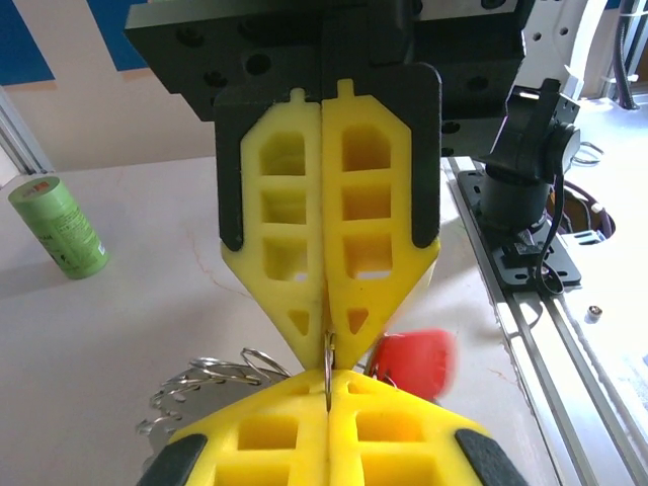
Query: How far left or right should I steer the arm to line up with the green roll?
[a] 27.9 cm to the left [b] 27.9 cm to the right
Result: a
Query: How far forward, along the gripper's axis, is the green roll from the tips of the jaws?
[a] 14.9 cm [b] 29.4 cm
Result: b
